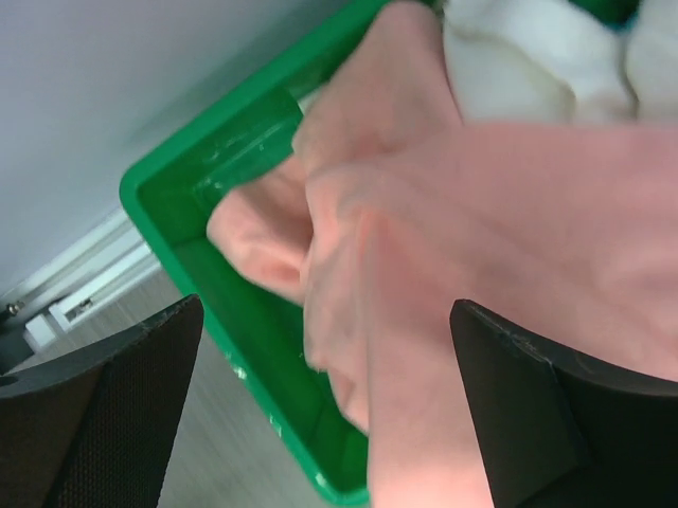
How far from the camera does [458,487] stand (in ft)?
0.529

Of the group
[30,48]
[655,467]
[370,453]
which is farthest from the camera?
[370,453]

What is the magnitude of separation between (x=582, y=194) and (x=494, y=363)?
68 millimetres

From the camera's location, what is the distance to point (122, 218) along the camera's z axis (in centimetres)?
32.4

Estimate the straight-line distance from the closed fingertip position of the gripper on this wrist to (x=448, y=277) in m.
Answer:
0.047

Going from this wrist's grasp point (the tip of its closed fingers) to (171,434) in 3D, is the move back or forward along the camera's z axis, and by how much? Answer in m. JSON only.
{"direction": "back", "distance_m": 0.029}

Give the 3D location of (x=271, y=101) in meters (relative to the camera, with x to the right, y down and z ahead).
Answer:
(-0.040, -0.090, 0.241)

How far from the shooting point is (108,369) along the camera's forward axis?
86 millimetres

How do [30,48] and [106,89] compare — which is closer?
[30,48]

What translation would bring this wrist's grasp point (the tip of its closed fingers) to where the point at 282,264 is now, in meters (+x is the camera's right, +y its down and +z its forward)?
(-0.033, -0.013, 0.112)

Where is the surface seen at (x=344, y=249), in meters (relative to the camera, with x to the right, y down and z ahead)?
(0.002, -0.003, 0.203)

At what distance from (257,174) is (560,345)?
0.758ft

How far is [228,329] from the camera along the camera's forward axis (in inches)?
9.92

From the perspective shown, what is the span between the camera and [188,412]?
0.333m

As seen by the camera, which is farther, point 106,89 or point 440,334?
point 106,89

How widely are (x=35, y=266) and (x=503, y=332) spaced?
1.207 ft

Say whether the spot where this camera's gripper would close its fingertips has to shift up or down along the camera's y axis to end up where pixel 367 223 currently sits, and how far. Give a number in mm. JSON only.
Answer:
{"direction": "up", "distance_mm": 33}

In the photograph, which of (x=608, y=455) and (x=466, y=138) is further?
(x=466, y=138)

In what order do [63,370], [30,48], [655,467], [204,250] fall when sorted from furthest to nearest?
[204,250] > [30,48] > [63,370] > [655,467]

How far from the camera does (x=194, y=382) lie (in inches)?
12.88

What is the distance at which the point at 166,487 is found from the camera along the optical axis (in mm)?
349

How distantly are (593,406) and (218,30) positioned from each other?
0.208m

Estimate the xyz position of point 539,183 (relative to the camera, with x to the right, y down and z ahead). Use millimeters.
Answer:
(71, -26, 146)

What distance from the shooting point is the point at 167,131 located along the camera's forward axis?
25.8 cm

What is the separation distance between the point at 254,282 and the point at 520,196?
177 millimetres

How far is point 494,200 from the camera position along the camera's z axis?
0.503ft

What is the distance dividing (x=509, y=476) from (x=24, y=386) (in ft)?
0.355
